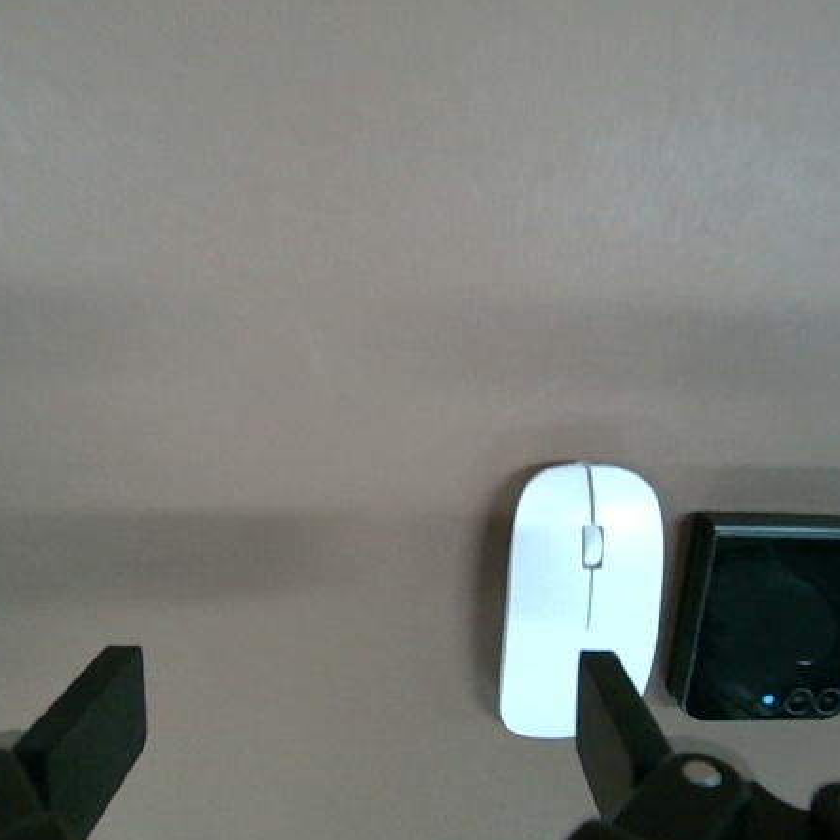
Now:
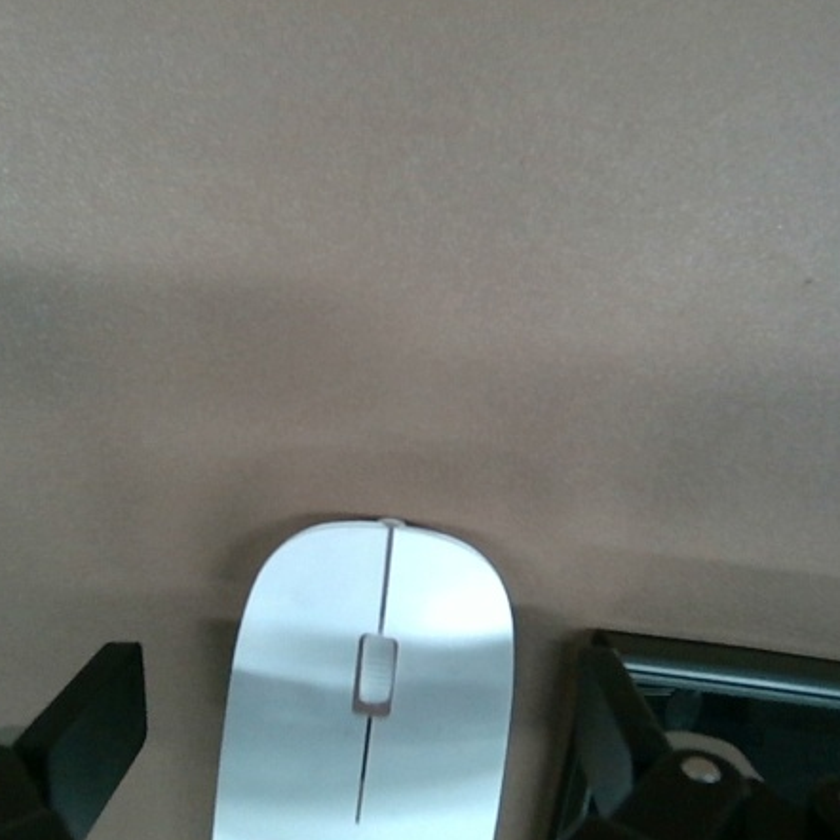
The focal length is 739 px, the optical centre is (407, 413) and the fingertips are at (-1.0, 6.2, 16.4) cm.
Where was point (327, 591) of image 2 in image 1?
[561, 505]
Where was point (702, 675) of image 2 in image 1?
[758, 528]
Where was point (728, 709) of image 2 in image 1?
[774, 545]
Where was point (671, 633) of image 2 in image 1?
[738, 509]
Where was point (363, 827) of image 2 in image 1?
[591, 631]
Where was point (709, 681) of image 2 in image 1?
[763, 531]
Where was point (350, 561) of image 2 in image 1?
[569, 487]
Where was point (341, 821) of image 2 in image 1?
[579, 630]
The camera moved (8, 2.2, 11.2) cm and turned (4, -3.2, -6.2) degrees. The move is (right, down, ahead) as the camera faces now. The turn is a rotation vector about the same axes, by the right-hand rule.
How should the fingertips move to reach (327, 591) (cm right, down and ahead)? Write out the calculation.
Match in image 1: (561, 505)
Lens distortion: small
Corrected for the turn = (561, 505) rotated by (-4, 3.2, 6.2) degrees = (593, 578)
Disparity in x = 593 - 327 = 266 px
Pixels from centre = 593 - 407 = 186 px
Depth = (focal length * move right - pixels from centre * move ahead) / disparity = (739 * 8 - 186 * 11.2) / 266 = (5912 - 2083.2) / 266 = 3828.8 / 266 = 14.4 cm
Right of the camera = (x - centre x) * depth / focal length = (327 - 407) * 14.4 / 739 = -1.6 cm
Down from the camera = (y - centre y) * depth / focal length = (591 - 413) * 14.4 / 739 = 3.5 cm
Offset = (right, down, depth) - fingertips = (-1.6, 3.5, 14.4) - (-1.0, 6.2, 16.4) = (-0.6, -2.7, -2.0) cm
Between the fingers? no
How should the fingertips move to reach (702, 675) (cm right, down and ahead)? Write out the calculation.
Match in image 1: (758, 528)
Lens distortion: small
Corrected for the turn = (758, 528) rotated by (-4, 3.2, 6.2) degrees = (798, 627)
Disparity in x = 798 - 702 = 96 px
Pixels from centre = 798 - 407 = 391 px
Depth = (focal length * move right - pixels from centre * move ahead) / disparity = (739 * 8 - 391 * 11.2) / 96 = (5912 - 4379.2) / 96 = 1532.8 / 96 = 16.0 cm
Right of the camera = (x - centre x) * depth / focal length = (702 - 407) * 16.0 / 739 = 6.4 cm
Down from the camera = (y - centre y) * depth / focal length = (675 - 413) * 16.0 / 739 = 5.7 cm
Offset = (right, down, depth) - fingertips = (6.4, 5.7, 16.0) - (-1.0, 6.2, 16.4) = (7.4, -0.5, -0.4) cm
Between the fingers? no
